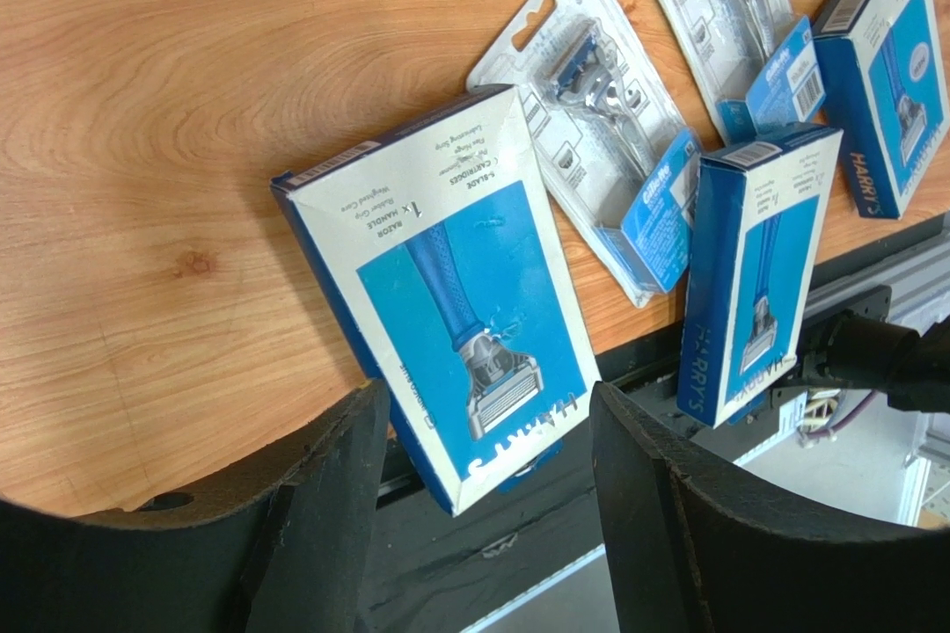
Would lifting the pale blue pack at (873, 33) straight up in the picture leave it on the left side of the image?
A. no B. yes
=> A.
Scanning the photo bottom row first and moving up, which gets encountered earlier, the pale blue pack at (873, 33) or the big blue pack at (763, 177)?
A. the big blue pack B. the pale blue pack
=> A.
